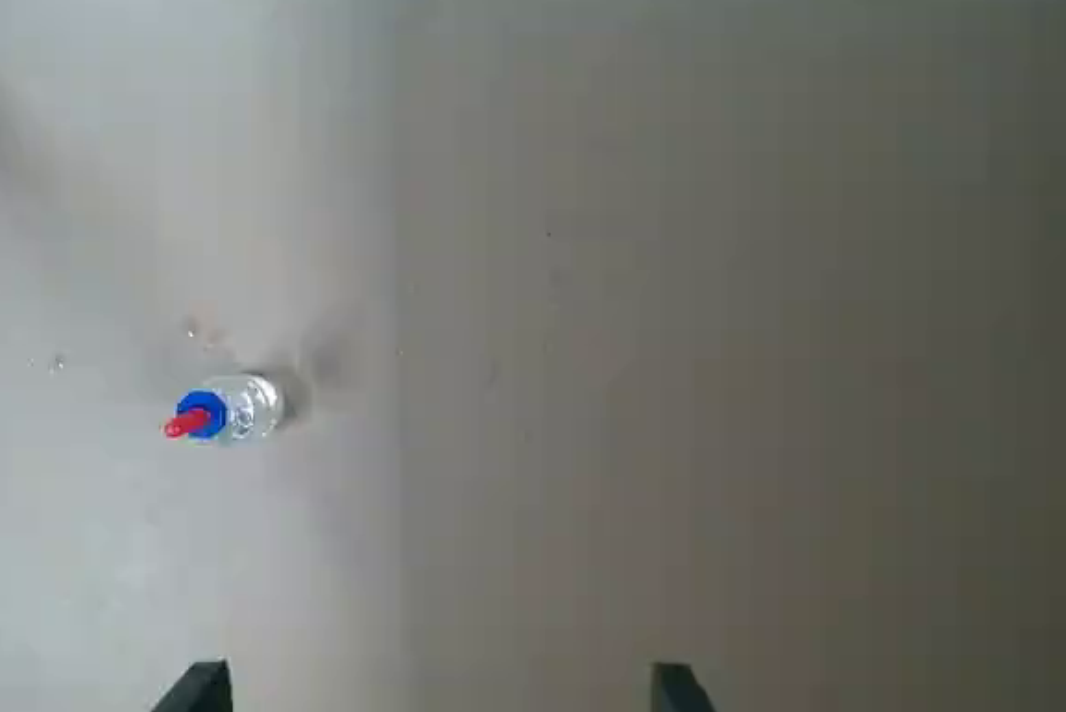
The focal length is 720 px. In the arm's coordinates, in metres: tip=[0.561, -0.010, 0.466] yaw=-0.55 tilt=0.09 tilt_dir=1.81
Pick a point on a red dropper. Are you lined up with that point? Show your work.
Red dropper: pixel (194, 418)
Going straight down, the gripper lands at: (513, 456)
Offset right in the image ≈ -0.222 m
Offset up in the image ≈ 0.041 m
Image right, in the arm's axes = (cos(yaw), sin(yaw)) = (cos(-0.55), sin(-0.55)) = (0.853, -0.523)
Image up, in the arm's axes = (-sin(yaw), cos(yaw)) = (0.523, 0.853)
Move = offset right × image right + offset up × image up = -0.222 × (0.853, -0.523) + 0.041 × (0.523, 0.853) = (-0.168, 0.151) m
Goal = tip + move = (0.561, -0.010) + (-0.168, 0.151) = (0.393, 0.141) m
Distance to move = √((-0.168)² + 0.151²) = 0.226 m
Lined up (within 0.02 m)? 0.226 ≥ 0.02, so no
